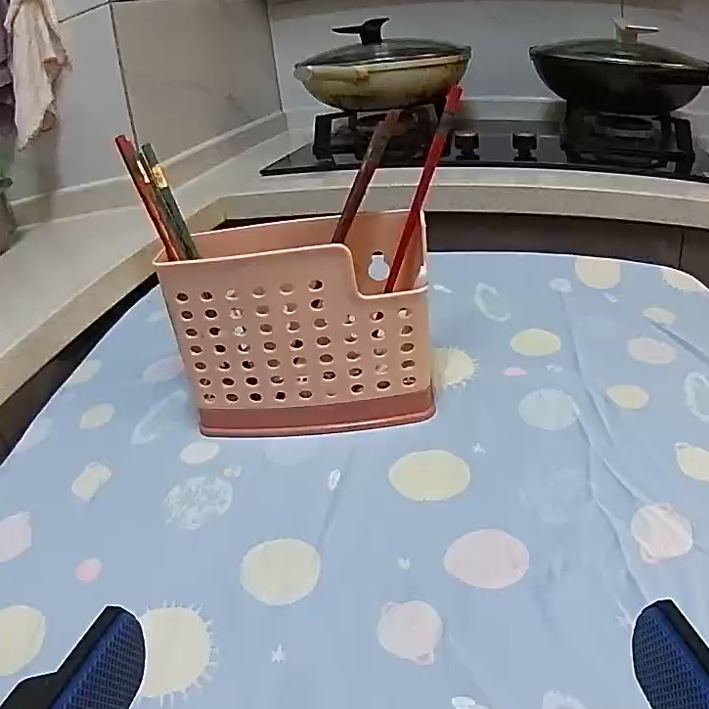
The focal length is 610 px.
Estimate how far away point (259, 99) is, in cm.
116.9
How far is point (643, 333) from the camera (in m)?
0.53
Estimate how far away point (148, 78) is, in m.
0.80
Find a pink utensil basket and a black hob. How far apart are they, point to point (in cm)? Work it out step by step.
Pink utensil basket: at (289, 335), depth ≈ 40.3 cm
Black hob: at (589, 142), depth ≈ 88.4 cm
Gap in the image plane ≈ 58.7 cm
Depth gap = 88.4 - 40.3 = 48.1 cm
Distance = √(gap in the image plane² + depth gap²) = √(58.7² + 48.1²) = 75.9 cm
